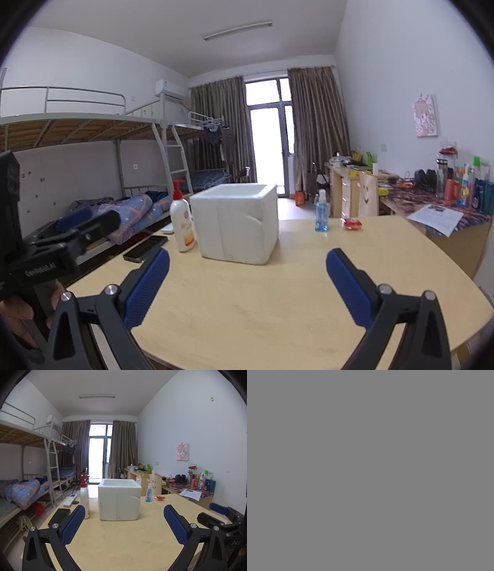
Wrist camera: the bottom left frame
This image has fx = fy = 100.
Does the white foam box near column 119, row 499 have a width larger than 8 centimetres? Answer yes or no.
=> Yes.
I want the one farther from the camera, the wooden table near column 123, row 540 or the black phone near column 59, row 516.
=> The black phone.
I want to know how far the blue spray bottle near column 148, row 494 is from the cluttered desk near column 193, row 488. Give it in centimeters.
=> 75.0 centimetres.
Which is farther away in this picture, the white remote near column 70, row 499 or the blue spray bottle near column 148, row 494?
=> The blue spray bottle.
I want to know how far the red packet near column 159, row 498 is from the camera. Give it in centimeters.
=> 64.6 centimetres.
